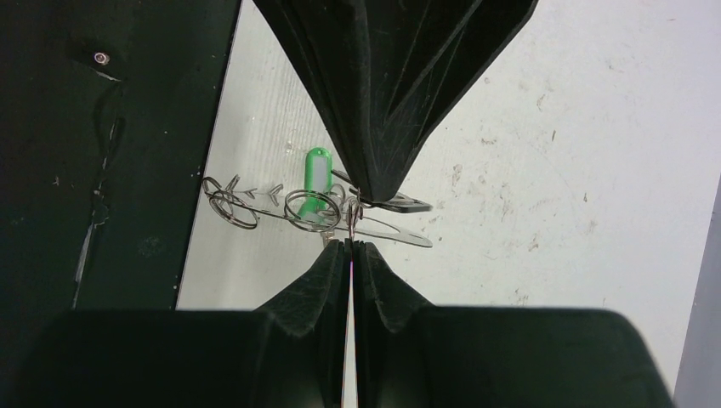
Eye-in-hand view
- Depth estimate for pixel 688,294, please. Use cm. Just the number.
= 54.6
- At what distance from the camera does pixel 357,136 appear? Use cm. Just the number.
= 10.4
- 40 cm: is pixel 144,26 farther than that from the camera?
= no
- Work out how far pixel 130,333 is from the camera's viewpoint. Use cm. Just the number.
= 3.2
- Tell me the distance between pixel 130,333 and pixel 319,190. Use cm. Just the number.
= 28.0
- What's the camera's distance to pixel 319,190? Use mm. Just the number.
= 310
